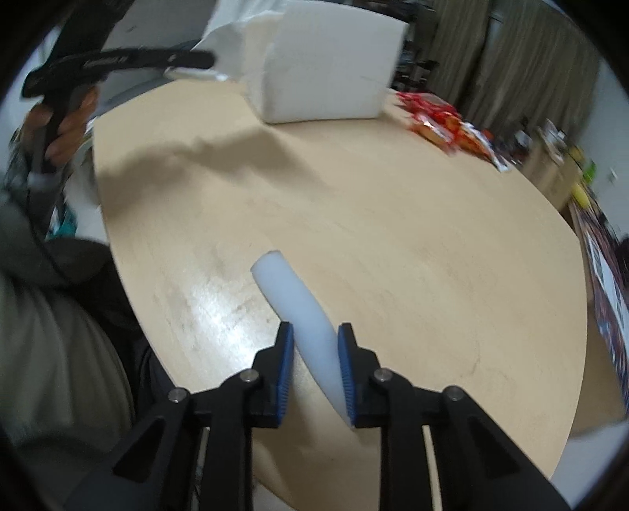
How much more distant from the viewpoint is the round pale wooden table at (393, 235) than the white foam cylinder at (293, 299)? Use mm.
Around 39 millimetres.

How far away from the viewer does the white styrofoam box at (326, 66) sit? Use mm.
Around 190 millimetres.

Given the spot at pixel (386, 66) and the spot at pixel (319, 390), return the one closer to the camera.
The spot at pixel (319, 390).

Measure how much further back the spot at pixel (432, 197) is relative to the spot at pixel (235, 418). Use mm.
Around 144 millimetres.

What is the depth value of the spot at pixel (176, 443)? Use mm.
Around 41 millimetres.

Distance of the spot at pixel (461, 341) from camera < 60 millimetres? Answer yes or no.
No.

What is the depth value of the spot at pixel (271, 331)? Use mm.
Around 121 millimetres.

